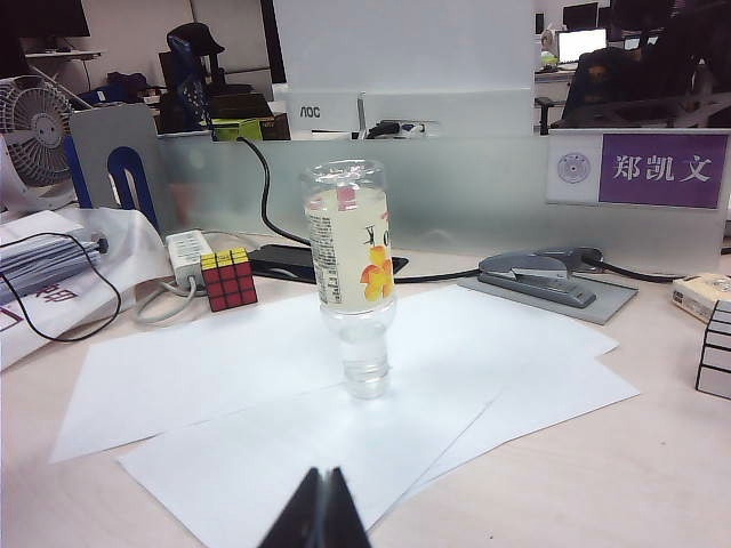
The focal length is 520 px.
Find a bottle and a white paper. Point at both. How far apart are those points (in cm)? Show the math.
Bottle: at (346, 210), depth: about 37.6 cm
White paper: at (226, 473), depth: about 38.9 cm
Gap across the image: about 21.5 cm
Depth gap = 38.9 - 37.6 = 1.3 cm
Distance = sqrt(gap across the image^2 + depth gap^2) = sqrt(21.5^2 + 1.3^2) = 21.5 cm
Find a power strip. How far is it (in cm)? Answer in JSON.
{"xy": [186, 246], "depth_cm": 77.1}
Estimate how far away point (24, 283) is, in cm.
67.9
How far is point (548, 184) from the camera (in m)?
0.64
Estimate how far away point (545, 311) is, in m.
0.57
